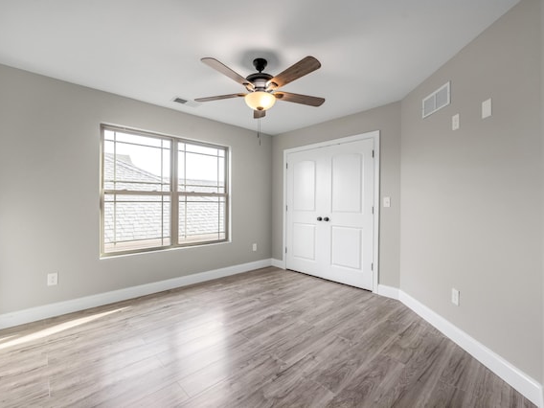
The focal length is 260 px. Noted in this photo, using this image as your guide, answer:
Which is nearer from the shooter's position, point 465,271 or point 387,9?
point 387,9

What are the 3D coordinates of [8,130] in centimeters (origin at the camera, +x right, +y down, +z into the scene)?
(-251, -70, 239)

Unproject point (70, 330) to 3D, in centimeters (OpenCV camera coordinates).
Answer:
(-190, 119, 238)

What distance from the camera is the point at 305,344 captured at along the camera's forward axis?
2251 mm

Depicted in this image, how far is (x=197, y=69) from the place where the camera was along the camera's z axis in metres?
2.50

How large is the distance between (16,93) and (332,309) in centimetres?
394

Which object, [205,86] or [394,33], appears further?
[205,86]

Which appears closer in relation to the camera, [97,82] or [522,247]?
[522,247]

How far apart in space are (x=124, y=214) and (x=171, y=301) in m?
1.26

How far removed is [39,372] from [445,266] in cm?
341

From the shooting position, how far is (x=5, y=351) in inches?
79.7

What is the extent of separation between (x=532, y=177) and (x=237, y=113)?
318 centimetres

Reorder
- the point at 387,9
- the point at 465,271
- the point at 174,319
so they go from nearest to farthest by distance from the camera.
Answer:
the point at 387,9
the point at 465,271
the point at 174,319

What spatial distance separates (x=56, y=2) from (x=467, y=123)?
3.14 m

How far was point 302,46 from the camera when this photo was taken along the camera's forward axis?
2143 mm

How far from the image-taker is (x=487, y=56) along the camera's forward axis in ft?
6.59

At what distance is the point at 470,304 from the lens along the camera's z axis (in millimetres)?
2186

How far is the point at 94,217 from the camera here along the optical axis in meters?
2.93

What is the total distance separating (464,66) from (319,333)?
264 cm

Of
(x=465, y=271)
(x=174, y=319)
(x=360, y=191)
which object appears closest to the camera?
(x=465, y=271)

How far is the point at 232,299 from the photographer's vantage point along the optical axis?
323cm

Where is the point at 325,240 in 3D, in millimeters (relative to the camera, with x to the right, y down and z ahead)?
(841, 590, 4188)

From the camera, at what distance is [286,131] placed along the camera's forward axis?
474 centimetres
